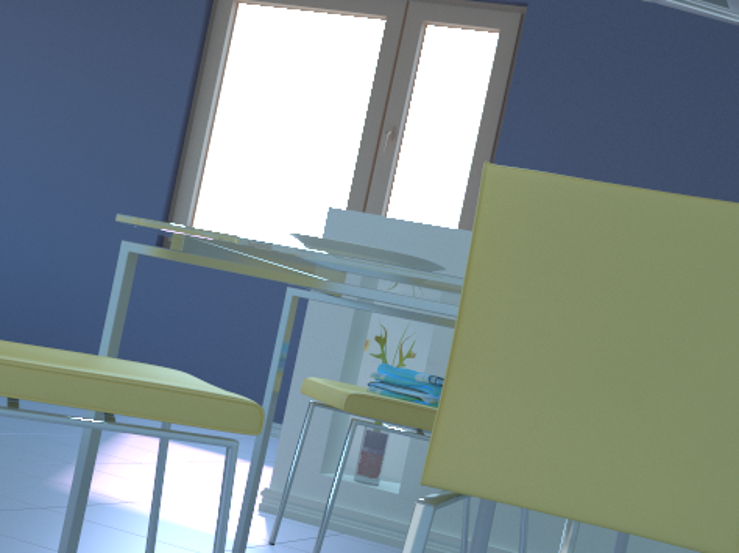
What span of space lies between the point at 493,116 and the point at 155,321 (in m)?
1.75

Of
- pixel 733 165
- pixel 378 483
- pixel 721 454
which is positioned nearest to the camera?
pixel 721 454

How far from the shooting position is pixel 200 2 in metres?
6.29

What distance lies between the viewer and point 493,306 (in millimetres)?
1546

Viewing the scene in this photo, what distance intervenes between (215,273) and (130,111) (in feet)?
2.89

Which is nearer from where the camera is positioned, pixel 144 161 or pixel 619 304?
pixel 619 304

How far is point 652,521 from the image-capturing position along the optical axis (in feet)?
4.83

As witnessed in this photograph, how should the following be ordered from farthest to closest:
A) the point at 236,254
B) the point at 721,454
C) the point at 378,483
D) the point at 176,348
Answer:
1. the point at 176,348
2. the point at 378,483
3. the point at 236,254
4. the point at 721,454

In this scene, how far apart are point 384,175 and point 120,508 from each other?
3.08 meters

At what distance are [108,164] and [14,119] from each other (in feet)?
1.88

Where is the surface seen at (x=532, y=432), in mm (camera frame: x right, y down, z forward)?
(180, 173, 1524)

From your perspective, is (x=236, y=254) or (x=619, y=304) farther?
(x=236, y=254)

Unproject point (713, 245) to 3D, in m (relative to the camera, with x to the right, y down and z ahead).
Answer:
(0.36, -0.03, 1.45)

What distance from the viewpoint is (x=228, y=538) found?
9.74 feet

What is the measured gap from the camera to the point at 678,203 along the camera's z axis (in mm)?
1450

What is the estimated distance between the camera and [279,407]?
5926mm

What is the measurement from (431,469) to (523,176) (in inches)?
13.6

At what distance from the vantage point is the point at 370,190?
19.5 ft

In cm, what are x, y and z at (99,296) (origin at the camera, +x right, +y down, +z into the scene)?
(-124, 9, 630)

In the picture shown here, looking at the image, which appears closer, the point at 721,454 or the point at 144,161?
the point at 721,454

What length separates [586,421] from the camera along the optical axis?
150cm

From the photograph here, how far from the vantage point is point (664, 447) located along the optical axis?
148 cm

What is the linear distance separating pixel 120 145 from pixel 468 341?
197 inches
